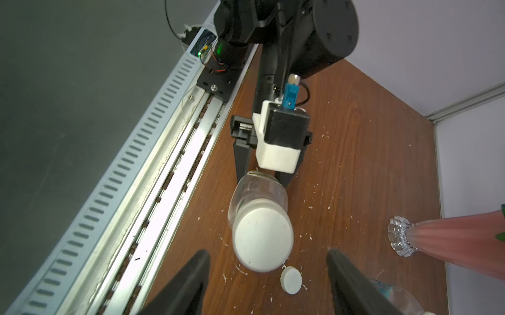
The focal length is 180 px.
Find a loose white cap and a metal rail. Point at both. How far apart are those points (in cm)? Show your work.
Loose white cap: pixel (291, 280), depth ~ 33.6 cm
Metal rail: pixel (164, 163), depth ~ 31.3 cm
Difference across the image ~ 31.1 cm
Depth difference = 33.6 - 31.3 = 2.3 cm
Total distance = sqrt(difference across the image**2 + depth difference**2) = sqrt(31.1**2 + 2.3**2) = 31.2 cm
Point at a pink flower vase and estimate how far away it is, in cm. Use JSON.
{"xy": [437, 235], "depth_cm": 35.3}
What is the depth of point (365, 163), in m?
0.512
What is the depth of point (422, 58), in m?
0.530
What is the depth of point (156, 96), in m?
0.338
